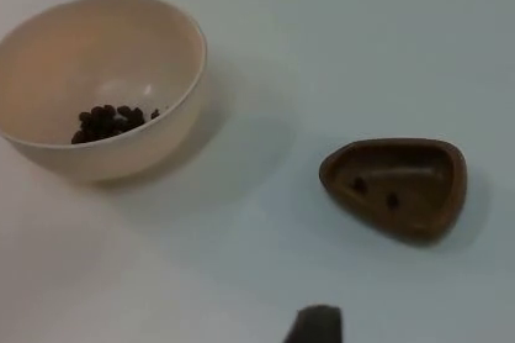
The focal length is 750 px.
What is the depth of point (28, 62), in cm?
51.6
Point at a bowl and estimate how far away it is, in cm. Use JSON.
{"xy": [94, 64], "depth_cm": 54.9}
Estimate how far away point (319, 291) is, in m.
0.442
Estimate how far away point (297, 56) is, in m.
0.584
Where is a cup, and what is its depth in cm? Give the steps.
Pixel: (396, 184)
Opposite edges: (325, 190), (466, 190)
Apparent span = 466 - 325 = 141 px
Physical span ≈ 8.8 cm
Depth = focal length · physical span / apparent span = 750 · 8.8 / 141 = 46.8 cm
